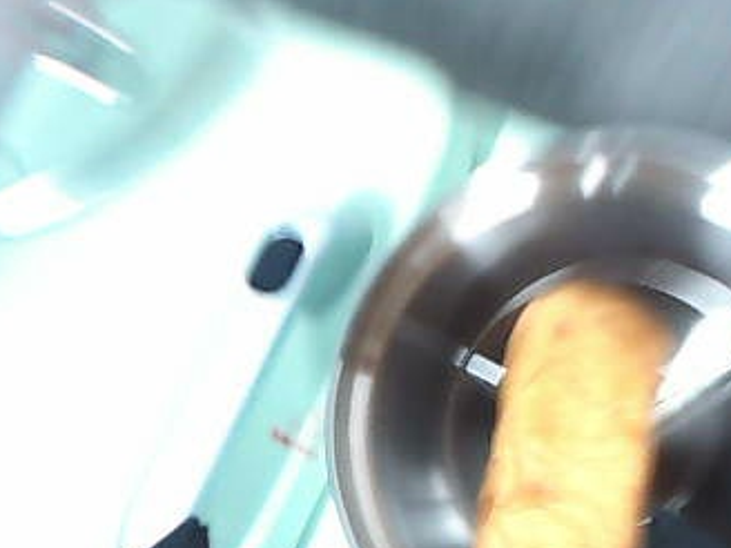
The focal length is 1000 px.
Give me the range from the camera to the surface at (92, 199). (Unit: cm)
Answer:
38.1
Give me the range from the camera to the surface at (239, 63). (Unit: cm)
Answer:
37.1
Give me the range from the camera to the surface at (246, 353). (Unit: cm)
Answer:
31.1
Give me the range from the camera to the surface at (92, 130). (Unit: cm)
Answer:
38.8
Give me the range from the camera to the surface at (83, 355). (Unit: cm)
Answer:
36.8
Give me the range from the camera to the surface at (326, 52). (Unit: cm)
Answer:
36.3
